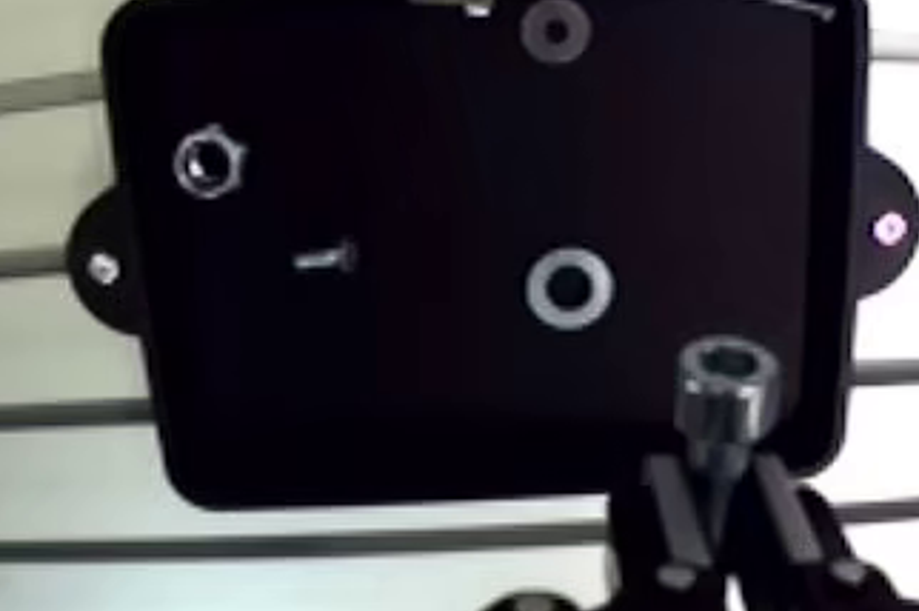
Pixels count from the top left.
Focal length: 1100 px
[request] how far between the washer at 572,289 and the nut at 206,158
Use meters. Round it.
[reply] 0.11
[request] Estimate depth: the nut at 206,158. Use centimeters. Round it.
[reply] 28
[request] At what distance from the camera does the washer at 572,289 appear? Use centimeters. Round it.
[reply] 30
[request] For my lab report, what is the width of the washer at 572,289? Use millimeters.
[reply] 25
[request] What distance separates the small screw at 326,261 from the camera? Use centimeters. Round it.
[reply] 29
